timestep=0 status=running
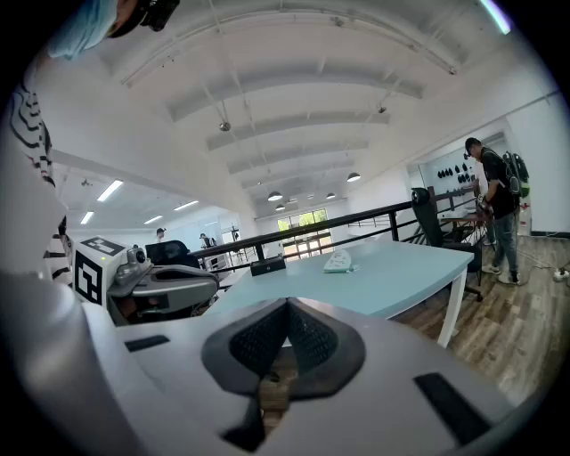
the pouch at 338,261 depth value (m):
0.7
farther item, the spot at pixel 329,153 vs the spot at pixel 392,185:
spot at pixel 329,153
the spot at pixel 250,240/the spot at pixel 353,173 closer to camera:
spot at pixel 250,240
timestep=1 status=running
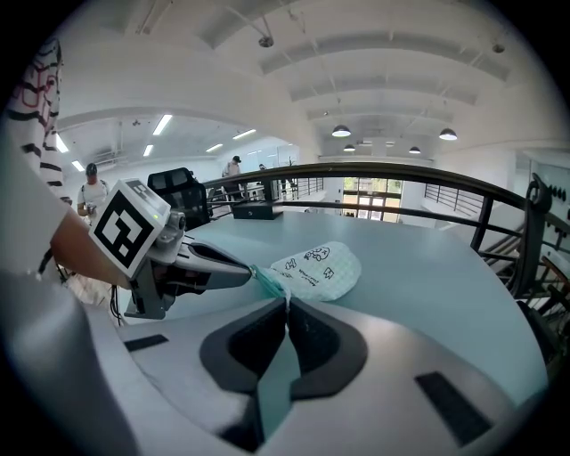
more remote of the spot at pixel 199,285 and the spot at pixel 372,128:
spot at pixel 372,128
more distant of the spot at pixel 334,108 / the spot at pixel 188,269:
spot at pixel 334,108
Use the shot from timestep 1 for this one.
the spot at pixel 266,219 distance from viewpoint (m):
0.7
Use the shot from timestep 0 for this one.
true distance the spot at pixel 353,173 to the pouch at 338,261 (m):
5.2
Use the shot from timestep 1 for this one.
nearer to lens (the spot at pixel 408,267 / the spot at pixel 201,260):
spot at pixel 201,260
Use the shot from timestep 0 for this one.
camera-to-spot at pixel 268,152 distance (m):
4.4
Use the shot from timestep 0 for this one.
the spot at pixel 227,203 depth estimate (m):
4.6
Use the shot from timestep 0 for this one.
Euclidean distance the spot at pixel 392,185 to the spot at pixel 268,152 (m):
4.8
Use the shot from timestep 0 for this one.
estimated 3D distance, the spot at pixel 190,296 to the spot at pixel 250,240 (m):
1.1
